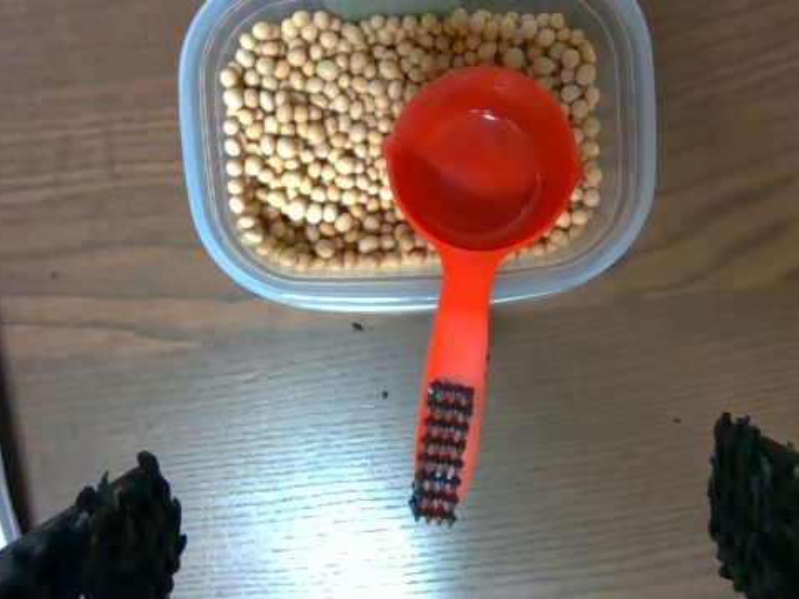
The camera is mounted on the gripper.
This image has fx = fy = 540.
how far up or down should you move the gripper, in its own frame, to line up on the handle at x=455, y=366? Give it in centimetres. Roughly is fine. 3 cm down
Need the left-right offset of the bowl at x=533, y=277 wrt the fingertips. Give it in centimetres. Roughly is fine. 4 cm to the right
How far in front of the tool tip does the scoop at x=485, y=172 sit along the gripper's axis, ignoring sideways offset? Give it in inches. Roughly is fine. 5 in
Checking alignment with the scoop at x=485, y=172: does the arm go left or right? Right
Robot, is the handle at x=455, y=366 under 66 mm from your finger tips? No
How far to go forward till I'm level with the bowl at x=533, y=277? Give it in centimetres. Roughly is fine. 11 cm
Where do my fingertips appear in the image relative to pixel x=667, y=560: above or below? Above
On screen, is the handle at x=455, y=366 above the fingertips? Yes
